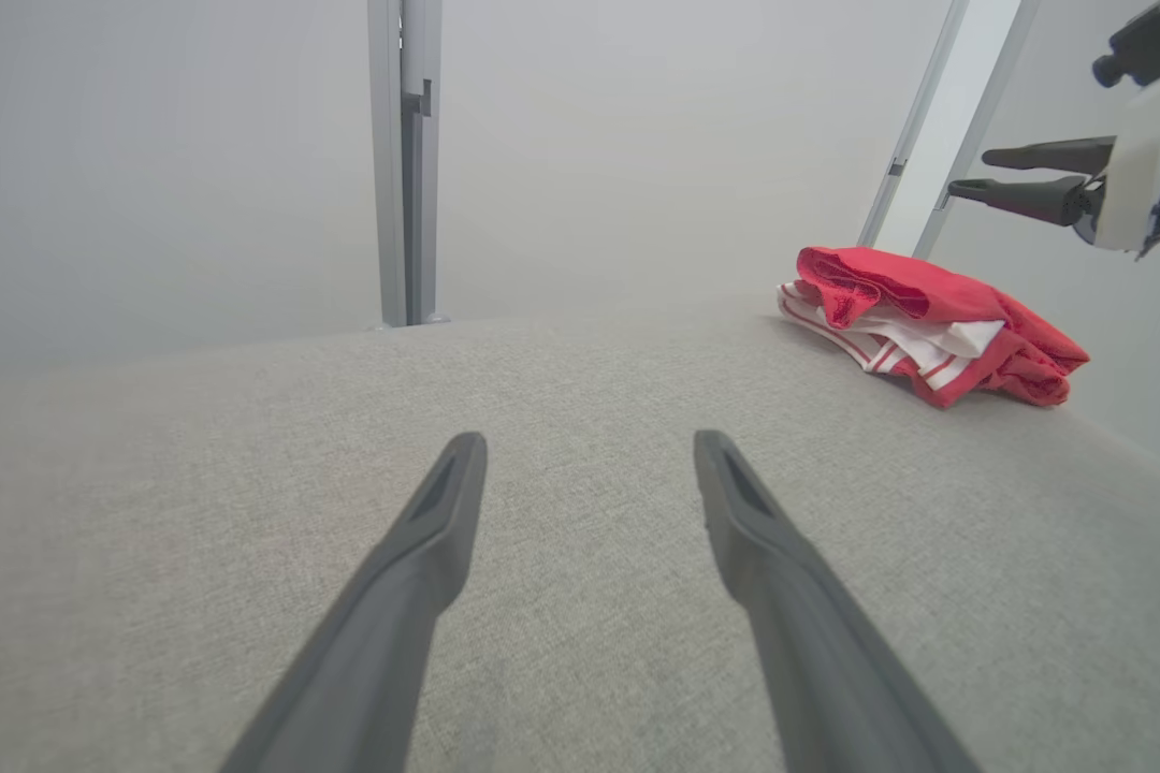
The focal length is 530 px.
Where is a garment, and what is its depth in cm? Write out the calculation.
Position in the image: (929, 329)
Endpoints: (798, 262), (1066, 398)
Span in pixels = sqrt((1066 - 798)^2 + (398 - 262)^2) = 301 px
Physical span ≈ 22.9 cm
Distance from the camera = focal length * physical span / span in pixels = 530 * 22.9 / 301 = 40.3 cm
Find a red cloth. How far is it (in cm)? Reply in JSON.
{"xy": [863, 277], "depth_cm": 40.5}
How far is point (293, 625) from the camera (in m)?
0.149
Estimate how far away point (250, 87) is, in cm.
45.4
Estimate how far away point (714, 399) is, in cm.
30.8
